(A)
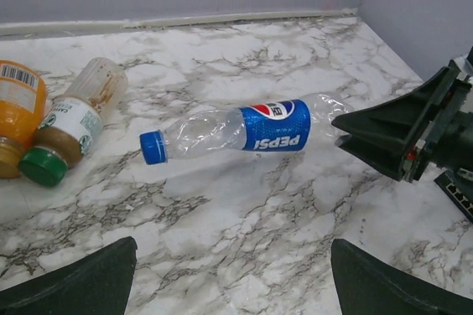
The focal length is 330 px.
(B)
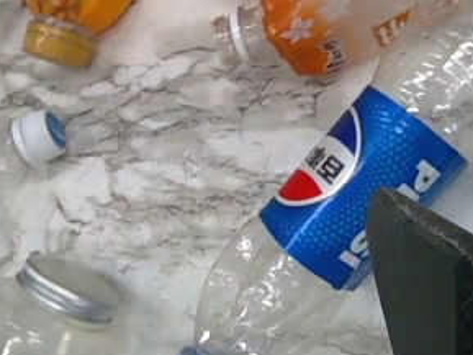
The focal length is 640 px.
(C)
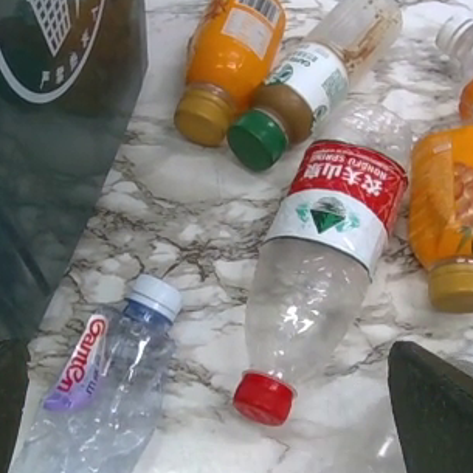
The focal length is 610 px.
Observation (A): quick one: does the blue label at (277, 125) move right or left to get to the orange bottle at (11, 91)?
left
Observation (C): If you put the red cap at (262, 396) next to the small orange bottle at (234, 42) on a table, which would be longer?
the small orange bottle
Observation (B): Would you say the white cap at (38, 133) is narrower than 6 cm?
yes
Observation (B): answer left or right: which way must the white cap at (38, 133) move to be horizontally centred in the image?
right
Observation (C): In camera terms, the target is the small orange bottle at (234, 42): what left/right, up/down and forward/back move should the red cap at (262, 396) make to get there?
left: 1.5 cm, then up: 22.9 cm, then forward: 10.1 cm
